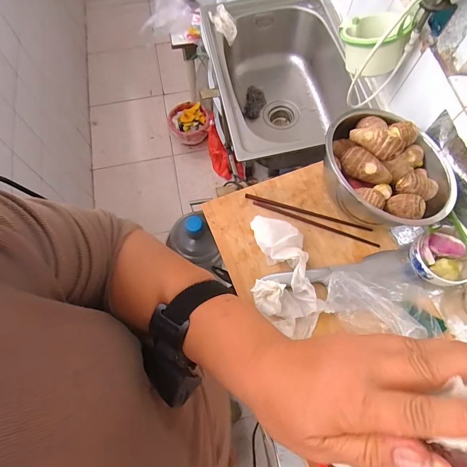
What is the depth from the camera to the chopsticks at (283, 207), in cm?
60.7
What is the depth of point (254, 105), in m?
0.961
